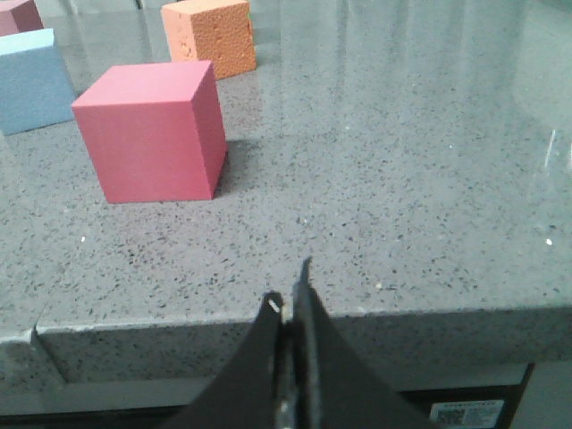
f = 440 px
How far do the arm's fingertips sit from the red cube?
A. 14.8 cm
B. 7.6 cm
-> A.
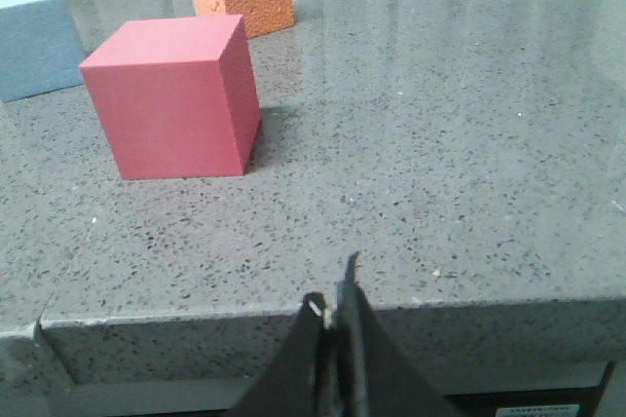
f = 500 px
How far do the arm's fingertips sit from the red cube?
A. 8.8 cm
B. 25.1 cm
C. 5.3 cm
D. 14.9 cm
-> D.
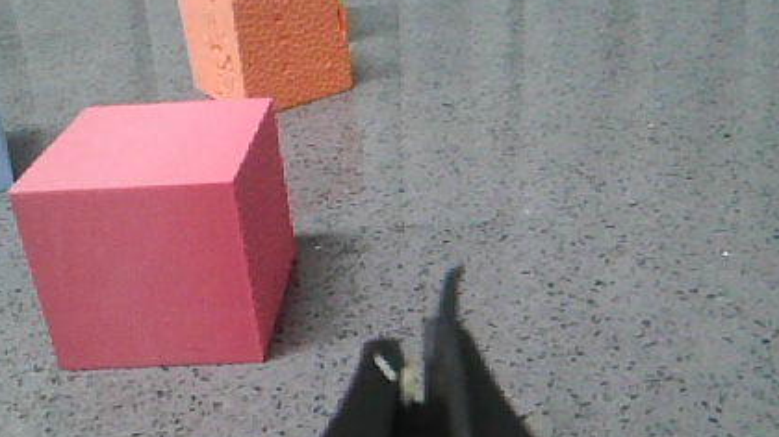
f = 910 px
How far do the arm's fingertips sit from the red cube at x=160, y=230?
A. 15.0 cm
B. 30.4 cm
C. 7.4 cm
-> A.
